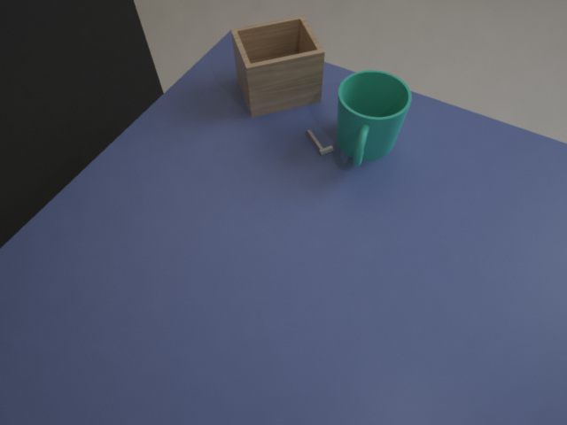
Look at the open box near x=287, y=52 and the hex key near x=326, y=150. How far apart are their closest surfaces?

2.2 inches

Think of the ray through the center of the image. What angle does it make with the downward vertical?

33 deg

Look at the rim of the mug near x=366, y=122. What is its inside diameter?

3.4 inches

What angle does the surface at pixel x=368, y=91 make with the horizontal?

86 deg

